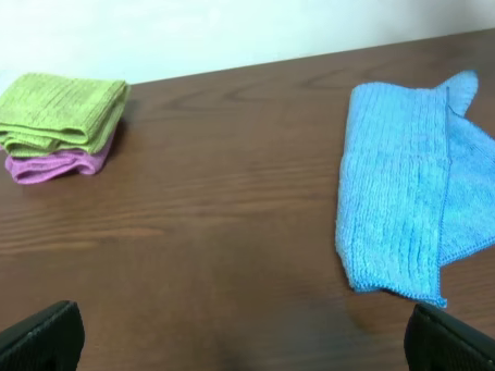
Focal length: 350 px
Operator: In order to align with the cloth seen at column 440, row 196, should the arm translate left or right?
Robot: right
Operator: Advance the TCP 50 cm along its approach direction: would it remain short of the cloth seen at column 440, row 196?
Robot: no
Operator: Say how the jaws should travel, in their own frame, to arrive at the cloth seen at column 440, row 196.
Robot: 17.1 cm to the right, then 6.0 cm down, then 20.0 cm forward
